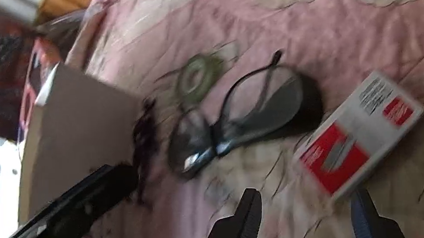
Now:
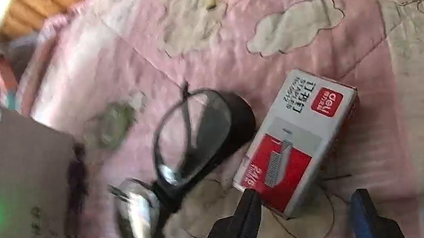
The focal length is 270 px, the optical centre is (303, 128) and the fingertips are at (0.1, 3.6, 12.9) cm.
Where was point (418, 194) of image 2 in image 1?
out of view
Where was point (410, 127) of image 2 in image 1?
out of view
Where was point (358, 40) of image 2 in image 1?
out of view
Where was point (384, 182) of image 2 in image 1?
out of view
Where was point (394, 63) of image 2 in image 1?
out of view
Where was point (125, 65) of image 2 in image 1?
[206, 21]
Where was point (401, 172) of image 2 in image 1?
out of view
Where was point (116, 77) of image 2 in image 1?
[195, 34]
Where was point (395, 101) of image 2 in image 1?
out of view
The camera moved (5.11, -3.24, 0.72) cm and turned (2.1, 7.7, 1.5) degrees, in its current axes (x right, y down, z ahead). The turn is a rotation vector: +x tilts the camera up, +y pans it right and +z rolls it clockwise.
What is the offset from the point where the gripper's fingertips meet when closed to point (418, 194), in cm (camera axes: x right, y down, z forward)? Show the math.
Same point in image 1: out of view, so can't triangulate
Depth by eye ≈ 11.4 cm
Right of the camera ≈ 5.3 cm
Down from the camera ≈ 3.1 cm
From the fingertips = (right, down, depth) − fingertips = (5.3, 3.1, 11.4) − (0.1, 3.6, 12.9) = (5.2, -0.5, -1.5) cm
Would the fingertips close on that exact spot? no
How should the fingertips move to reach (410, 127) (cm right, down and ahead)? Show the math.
Same point in image 1: out of view, so can't triangulate
Depth by eye ≈ 12.5 cm
Right of the camera ≈ 5.3 cm
Down from the camera ≈ 0.0 cm
From the fingertips = (right, down, depth) − fingertips = (5.3, 0.0, 12.5) − (0.1, 3.6, 12.9) = (5.2, -3.6, -0.4) cm
Would the fingertips close on that exact spot? no
